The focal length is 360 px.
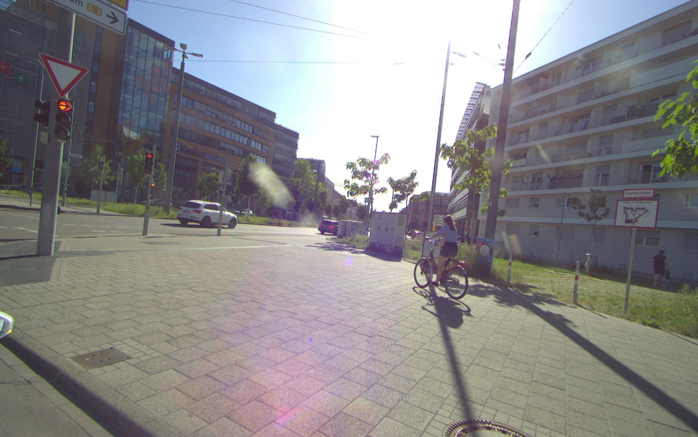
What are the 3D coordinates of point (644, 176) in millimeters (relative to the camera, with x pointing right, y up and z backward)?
(24562, 4157, -30016)

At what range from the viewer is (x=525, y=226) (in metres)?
42.6

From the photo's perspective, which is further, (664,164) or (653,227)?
(664,164)

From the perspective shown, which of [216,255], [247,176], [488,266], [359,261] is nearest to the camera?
[216,255]

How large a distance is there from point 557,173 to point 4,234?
43629 millimetres

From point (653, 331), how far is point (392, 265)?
23.8 ft

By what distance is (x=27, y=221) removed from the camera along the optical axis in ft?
46.3

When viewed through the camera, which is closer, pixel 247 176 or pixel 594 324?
pixel 594 324

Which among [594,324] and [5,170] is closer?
[594,324]

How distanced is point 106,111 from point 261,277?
69.3m

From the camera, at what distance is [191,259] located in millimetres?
9051

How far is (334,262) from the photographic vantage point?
11691 mm

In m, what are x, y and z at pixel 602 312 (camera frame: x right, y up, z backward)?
(5.46, -1.75, -7.76)

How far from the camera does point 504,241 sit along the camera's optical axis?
45.3 meters

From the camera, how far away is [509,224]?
4515cm

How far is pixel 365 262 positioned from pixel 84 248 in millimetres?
8072

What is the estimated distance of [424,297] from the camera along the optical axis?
725 centimetres

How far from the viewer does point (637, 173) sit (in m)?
31.7

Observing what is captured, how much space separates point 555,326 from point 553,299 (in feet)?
10.7

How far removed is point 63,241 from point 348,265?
8.20 metres

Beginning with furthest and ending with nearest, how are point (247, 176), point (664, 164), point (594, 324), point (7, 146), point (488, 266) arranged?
point (7, 146) > point (247, 176) > point (488, 266) > point (664, 164) > point (594, 324)

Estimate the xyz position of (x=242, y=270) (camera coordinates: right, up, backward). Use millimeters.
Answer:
(-2465, -915, -8195)

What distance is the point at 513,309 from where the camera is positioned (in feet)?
23.0
